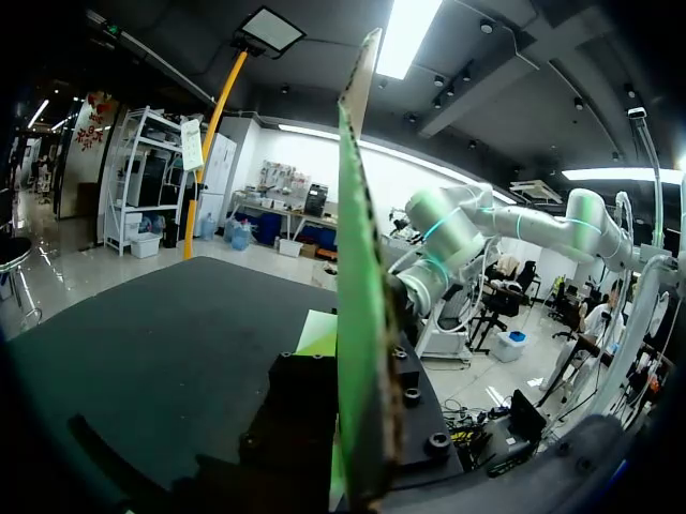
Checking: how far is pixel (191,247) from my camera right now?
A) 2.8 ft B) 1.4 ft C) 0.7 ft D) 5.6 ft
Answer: A) 2.8 ft
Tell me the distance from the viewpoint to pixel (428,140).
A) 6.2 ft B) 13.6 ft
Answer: B) 13.6 ft
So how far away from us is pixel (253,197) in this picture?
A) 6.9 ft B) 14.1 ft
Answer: B) 14.1 ft
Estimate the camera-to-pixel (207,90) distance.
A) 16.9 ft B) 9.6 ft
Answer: B) 9.6 ft
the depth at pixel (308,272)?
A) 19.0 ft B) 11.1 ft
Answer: B) 11.1 ft
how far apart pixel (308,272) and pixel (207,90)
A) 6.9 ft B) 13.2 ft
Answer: B) 13.2 ft
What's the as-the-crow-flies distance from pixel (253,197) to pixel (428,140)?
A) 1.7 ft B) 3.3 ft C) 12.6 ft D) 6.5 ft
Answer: C) 12.6 ft
